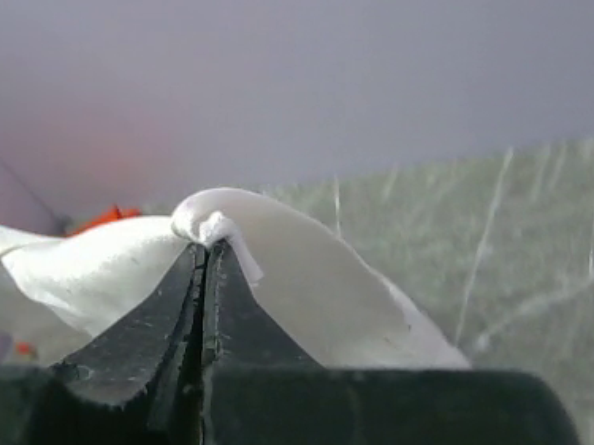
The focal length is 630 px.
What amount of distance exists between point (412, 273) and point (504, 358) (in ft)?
0.49

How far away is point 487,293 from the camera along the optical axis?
0.73m

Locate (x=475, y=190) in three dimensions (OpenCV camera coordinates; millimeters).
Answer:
(226, -41, 818)

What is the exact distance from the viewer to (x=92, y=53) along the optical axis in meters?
0.81

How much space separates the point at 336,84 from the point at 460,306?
1.007 ft

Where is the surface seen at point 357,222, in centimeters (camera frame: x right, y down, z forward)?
(8.0, -0.1, 86.4)

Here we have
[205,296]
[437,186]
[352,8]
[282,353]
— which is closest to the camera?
[282,353]

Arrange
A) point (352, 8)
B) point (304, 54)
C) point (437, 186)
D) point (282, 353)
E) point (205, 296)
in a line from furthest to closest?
point (437, 186)
point (304, 54)
point (352, 8)
point (205, 296)
point (282, 353)

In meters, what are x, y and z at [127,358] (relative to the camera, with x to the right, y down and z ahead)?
(-0.022, 0.017, 0.079)

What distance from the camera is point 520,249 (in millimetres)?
746

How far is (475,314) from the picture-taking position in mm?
719

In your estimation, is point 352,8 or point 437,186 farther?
point 437,186

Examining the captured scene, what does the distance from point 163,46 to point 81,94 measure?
18.2 cm

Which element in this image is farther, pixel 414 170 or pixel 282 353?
pixel 414 170

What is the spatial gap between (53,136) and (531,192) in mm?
717

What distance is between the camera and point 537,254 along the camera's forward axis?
2.404ft

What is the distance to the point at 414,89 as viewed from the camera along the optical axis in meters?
0.78

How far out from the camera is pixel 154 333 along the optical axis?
0.294 feet

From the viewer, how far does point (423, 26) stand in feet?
2.30

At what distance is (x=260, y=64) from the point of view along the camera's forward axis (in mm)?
785

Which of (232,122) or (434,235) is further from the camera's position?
(232,122)

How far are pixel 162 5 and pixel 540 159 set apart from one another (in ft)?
1.66

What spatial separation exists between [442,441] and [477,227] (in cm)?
78.1
